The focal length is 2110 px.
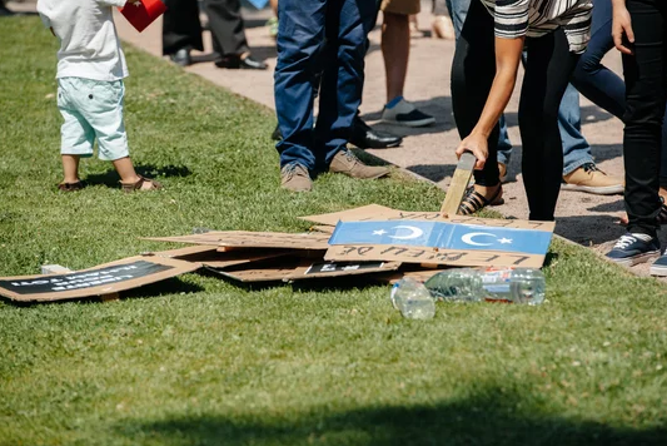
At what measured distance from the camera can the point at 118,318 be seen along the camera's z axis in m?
7.63

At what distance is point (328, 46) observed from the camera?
12.0 meters

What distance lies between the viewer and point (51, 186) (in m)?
11.9

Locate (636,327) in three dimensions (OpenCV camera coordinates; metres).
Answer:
(1.00, 0.35, 6.98)

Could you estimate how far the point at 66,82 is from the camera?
445 inches

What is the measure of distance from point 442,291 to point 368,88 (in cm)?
1074

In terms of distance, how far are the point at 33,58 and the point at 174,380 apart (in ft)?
48.0

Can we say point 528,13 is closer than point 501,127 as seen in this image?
Yes

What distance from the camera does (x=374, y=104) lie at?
665 inches

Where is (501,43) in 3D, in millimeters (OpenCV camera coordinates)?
(661, -708, 8306)

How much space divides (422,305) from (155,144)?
6.59 m

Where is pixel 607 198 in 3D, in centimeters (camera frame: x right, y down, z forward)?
(149, -13, 1146)

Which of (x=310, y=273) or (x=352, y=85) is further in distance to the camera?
(x=352, y=85)

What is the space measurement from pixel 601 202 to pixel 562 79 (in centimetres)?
242

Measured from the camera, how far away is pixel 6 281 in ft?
27.3

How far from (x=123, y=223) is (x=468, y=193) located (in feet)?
5.85

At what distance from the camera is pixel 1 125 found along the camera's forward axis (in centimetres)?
1523

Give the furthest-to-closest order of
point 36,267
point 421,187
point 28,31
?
point 28,31
point 421,187
point 36,267

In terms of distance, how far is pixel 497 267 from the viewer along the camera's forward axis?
25.4 feet

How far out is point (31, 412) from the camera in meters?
6.26

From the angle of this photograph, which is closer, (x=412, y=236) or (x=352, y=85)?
(x=412, y=236)

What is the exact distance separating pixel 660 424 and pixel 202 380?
4.96ft

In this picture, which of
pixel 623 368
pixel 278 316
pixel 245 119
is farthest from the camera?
pixel 245 119
